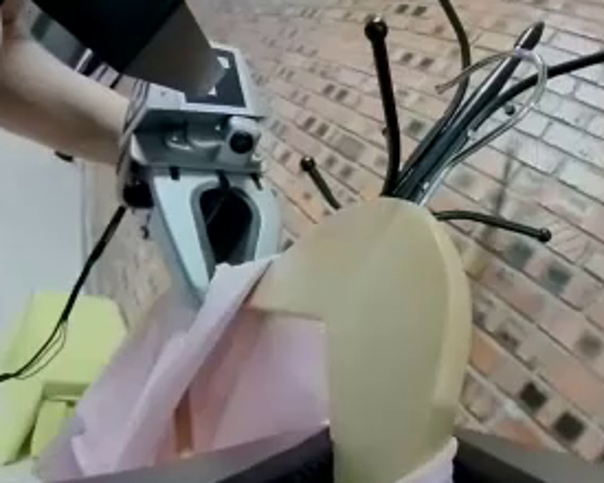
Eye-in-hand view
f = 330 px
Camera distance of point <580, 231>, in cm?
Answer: 50.0cm.
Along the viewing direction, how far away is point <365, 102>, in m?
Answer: 0.976m.
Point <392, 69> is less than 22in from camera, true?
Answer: No.
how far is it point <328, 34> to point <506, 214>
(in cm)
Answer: 110.6cm.
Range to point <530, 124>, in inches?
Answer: 24.8in.
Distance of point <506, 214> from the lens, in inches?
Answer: 24.0in.
